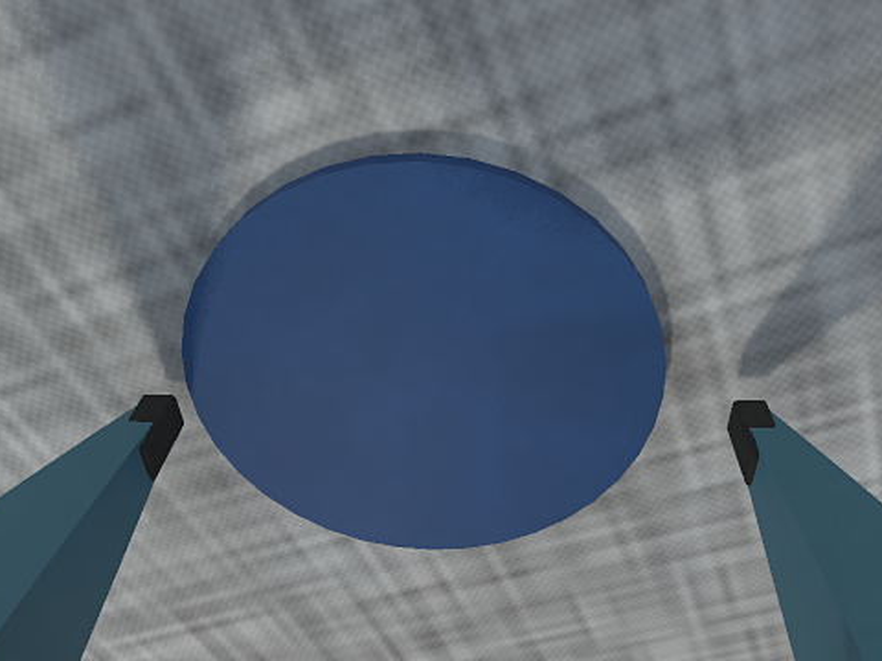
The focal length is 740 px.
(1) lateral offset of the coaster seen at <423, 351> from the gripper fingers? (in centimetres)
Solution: Left: 0.6 centimeters.
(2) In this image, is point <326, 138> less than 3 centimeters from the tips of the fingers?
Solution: No.
